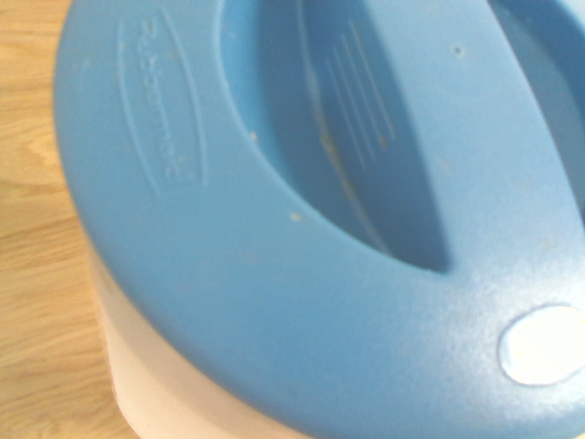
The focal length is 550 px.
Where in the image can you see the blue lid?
(302, 209)

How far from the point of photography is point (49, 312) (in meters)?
0.292

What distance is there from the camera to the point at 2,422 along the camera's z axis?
10.36 inches

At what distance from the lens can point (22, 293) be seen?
0.293 metres
